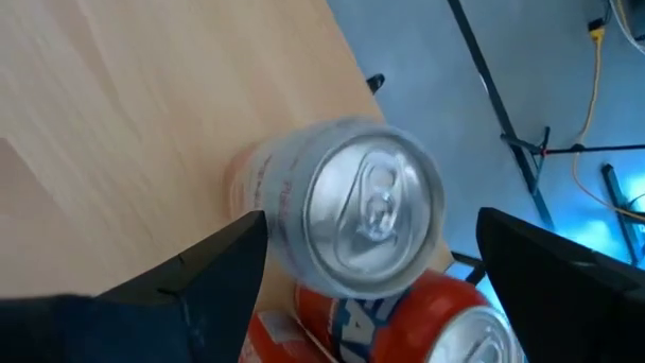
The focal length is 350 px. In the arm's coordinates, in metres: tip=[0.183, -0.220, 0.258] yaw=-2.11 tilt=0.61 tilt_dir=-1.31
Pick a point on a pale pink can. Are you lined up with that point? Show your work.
Pale pink can: pixel (361, 221)
Spot straight below the gripper: (370, 229)
Offset right in the image ≈ -0.005 m
Offset up in the image ≈ 0.003 m
Image right, in the arm's axes = (cos(yaw), sin(yaw)) = (cos(-2.11), sin(-2.11)) = (-0.513, -0.858)
Image up, in the arm's axes = (-sin(yaw), cos(yaw)) = (0.858, -0.513)
Move = offset right × image right + offset up × image up = -0.005 × (-0.513, -0.858) + 0.003 × (0.858, -0.513) = (0.005, 0.003) m
Goal = tip + move = (0.183, -0.220) + (0.005, 0.003) = (0.188, -0.217) m
Length of the move = √(0.005² + 0.003²) = 0.006 m
Lined up (within 0.02 m)? 0.006 < 0.02, so yes
